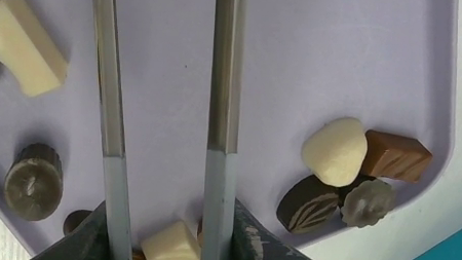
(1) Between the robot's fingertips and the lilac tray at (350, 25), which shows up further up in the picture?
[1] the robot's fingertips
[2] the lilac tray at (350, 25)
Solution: [2]
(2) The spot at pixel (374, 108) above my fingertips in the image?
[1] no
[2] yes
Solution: [2]
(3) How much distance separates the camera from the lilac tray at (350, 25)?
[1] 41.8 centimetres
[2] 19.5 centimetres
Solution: [2]
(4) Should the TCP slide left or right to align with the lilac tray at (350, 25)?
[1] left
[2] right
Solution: [2]
